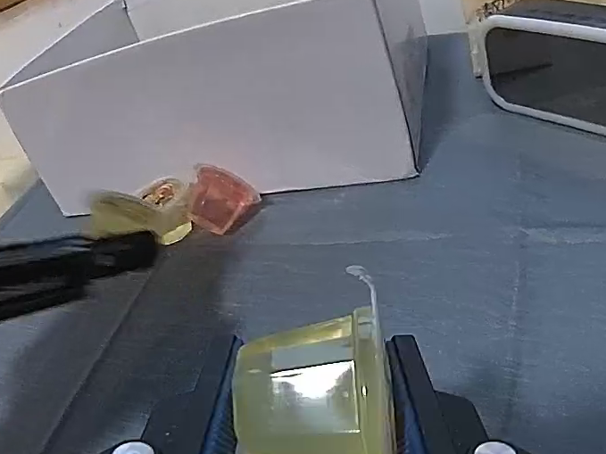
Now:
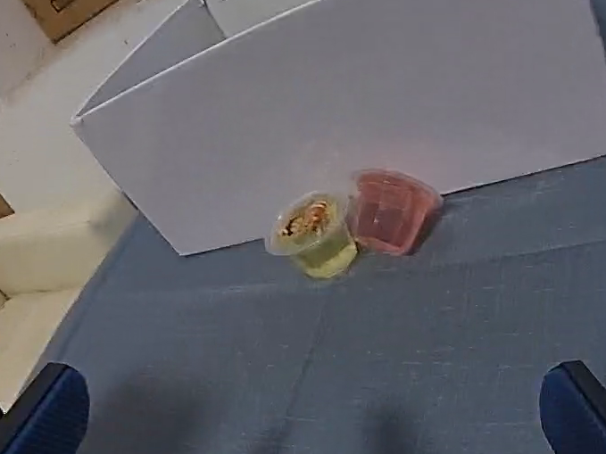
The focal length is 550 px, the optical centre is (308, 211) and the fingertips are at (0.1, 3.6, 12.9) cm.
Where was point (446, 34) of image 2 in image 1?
[277, 68]
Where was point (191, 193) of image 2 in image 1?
[80, 166]
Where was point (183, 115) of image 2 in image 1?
[81, 101]
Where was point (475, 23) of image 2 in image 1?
[299, 62]
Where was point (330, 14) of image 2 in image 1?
[206, 39]
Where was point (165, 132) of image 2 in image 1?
[69, 115]
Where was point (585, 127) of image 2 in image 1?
[381, 155]
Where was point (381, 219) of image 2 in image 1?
[208, 204]
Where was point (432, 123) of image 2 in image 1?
[260, 135]
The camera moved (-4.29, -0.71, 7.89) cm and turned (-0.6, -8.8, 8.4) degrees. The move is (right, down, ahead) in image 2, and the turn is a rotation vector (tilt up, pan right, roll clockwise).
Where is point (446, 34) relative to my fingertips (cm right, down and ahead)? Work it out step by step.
Same point in image 1: (277, 68)
Lens distortion: too large to triangulate
Depth ≈ 21.5 cm
Right of the camera ≈ 5.7 cm
Down from the camera ≈ -7.4 cm
Offset = (right, down, depth) - fingertips = (5.7, -7.4, 21.5) - (0.1, 3.6, 12.9) = (5.6, -11.0, 8.6) cm
Is that point where the fingertips would close? no
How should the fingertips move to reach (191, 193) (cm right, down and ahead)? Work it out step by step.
Same point in image 1: (80, 166)
Lens distortion: too large to triangulate
Depth ≈ 31.8 cm
Right of the camera = (x - centre x) * depth / focal length = (191 - 308) * 31.8 / 550 = -6.8 cm
Down from the camera = (y - centre y) * depth / focal length = (193 - 211) * 31.8 / 550 = -1.0 cm
Offset = (right, down, depth) - fingertips = (-6.8, -1.0, 31.8) - (0.1, 3.6, 12.9) = (-6.9, -4.6, 18.9) cm
Is that point where the fingertips would close? no
